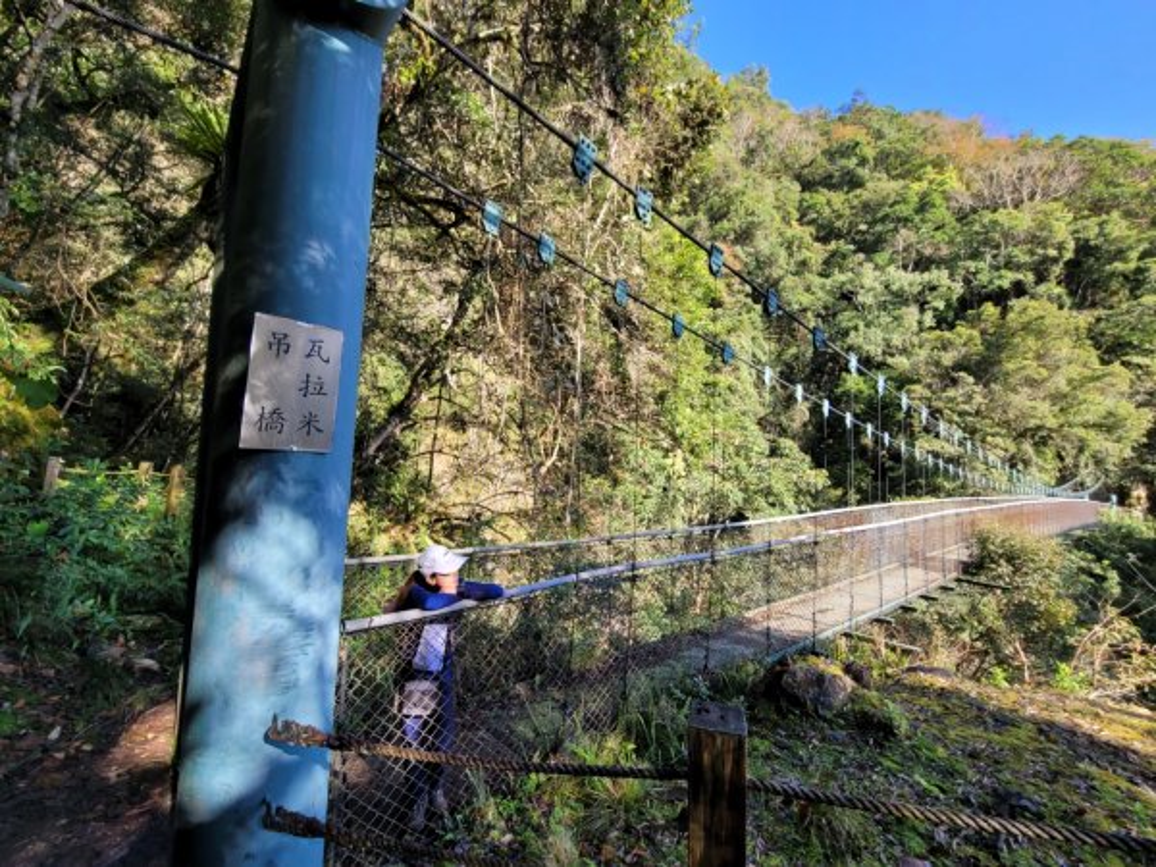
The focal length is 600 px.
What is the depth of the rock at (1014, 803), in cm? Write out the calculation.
Endpoints: (991, 800), (1042, 811)
Actual size ≈ 27.8 cm
Size in the image = √((1042 - 991)² + (811 - 800)²) = 52 px
Distance from the camera = focal length × actual size / size in the image = 600 × 27.8 / 52 = 320.8 cm
